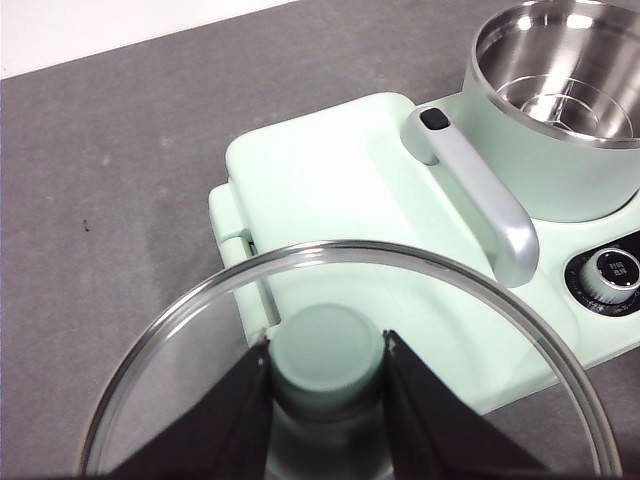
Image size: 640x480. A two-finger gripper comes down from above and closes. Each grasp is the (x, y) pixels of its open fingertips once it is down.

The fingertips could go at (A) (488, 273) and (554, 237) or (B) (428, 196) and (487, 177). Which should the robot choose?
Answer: B

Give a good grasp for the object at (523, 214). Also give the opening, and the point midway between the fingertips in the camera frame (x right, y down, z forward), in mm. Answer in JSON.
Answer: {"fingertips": [[425, 221], [523, 196]], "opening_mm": 69, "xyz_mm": [98, -21, 302]}

